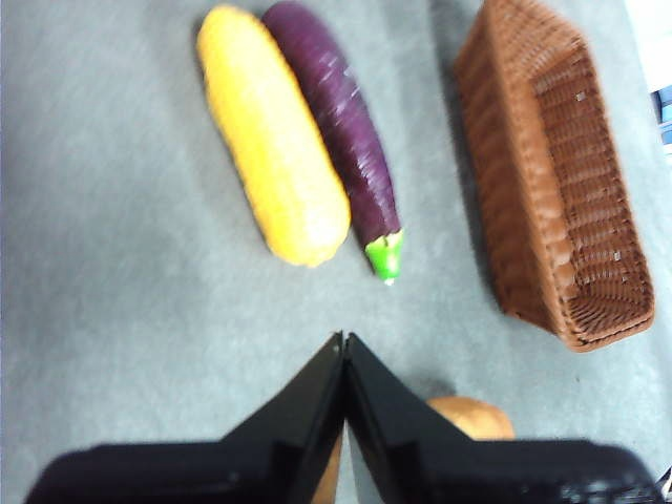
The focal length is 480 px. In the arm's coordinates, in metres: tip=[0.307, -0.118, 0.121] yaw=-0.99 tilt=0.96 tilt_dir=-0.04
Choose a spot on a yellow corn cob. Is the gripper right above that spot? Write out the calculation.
Yellow corn cob: pixel (297, 198)
Going straight down, the gripper lands at: (188, 382)
Offset right in the image ≈ 0.029 m
Offset up in the image ≈ 0.085 m
Image right, in the arm's axes = (cos(yaw), sin(yaw)) = (cos(-0.99), sin(-0.99)) = (0.549, -0.836)
Image up, in the arm's axes = (-sin(yaw), cos(yaw)) = (0.836, 0.549)
Move = offset right × image right + offset up × image up = 0.029 × (0.549, -0.836) + 0.085 × (0.836, 0.549) = (0.087, 0.022) m
Goal = tip + move = (0.307, -0.118) + (0.087, 0.022) = (0.394, -0.096) m
Distance to move = √(0.087² + 0.022²) = 0.090 m
Lined up (within 0.02 m)? 0.090 ≥ 0.02, so no
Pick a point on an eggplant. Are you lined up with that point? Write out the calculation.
Eggplant: pixel (318, 63)
Going straight down, the gripper lands at: (188, 382)
Offset right in the image ≈ 0.035 m
Offset up in the image ≈ 0.167 m
Image right, in the arm's axes = (cos(yaw), sin(yaw)) = (cos(-0.99), sin(-0.99)) = (0.549, -0.836)
Image up, in the arm's axes = (-sin(yaw), cos(yaw)) = (0.836, 0.549)
Move = offset right × image right + offset up × image up = 0.035 × (0.549, -0.836) + 0.167 × (0.836, 0.549) = (0.159, 0.062) m
Goal = tip + move = (0.307, -0.118) + (0.159, 0.062) = (0.466, -0.056) m
Distance to move = √(0.159² + 0.062²) = 0.171 m
Lined up (within 0.02 m)? 0.171 ≥ 0.02, so no
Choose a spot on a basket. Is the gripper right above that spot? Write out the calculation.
Basket: pixel (568, 263)
Going straight down, the gripper lands at: (188, 382)
Offset right in the image ≈ 0.367 m
Offset up in the image ≈ 0.137 m
Image right, in the arm's axes = (cos(yaw), sin(yaw)) = (cos(-0.99), sin(-0.99)) = (0.549, -0.836)
Image up, in the arm's axes = (-sin(yaw), cos(yaw)) = (0.836, 0.549)
Move = offset right × image right + offset up × image up = 0.367 × (0.549, -0.836) + 0.137 × (0.836, 0.549) = (0.316, -0.232) m
Goal = tip + move = (0.307, -0.118) + (0.316, -0.232) = (0.623, -0.350) m
Distance to move = √(0.316² + (-0.232)²) = 0.392 m
Lined up (within 0.02 m)? 0.392 ≥ 0.02, so no
